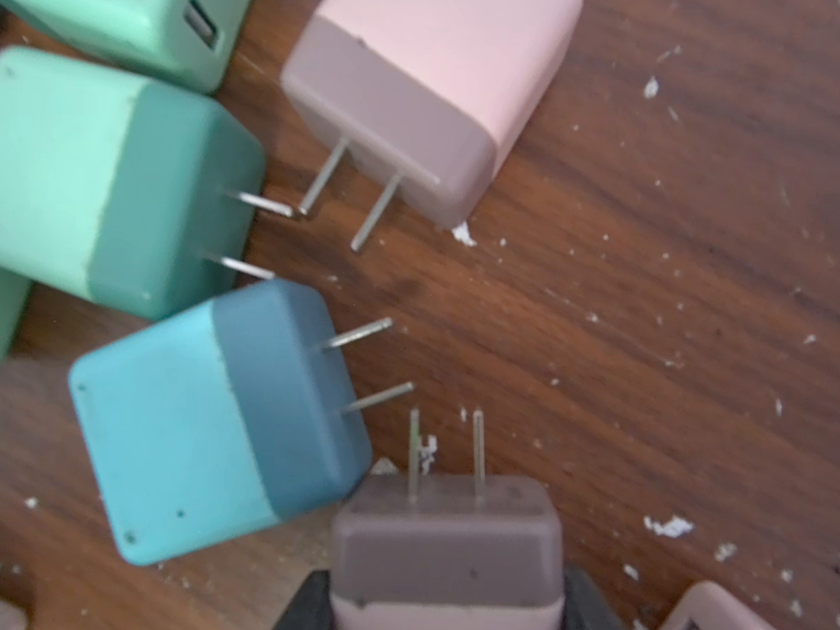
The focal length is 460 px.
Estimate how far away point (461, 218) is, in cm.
10.9
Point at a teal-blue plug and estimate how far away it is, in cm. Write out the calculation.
Pixel: (211, 419)
Endpoints: (210, 300), (282, 521)
Size in the image = sqrt((282 - 210)^2 + (521 - 300)^2) = 232 px
True size: about 4.3 cm
Depth = focal length * true size / size in the image = 460 * 4.3 / 232 = 8.5 cm
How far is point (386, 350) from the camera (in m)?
0.12
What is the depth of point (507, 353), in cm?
11.6
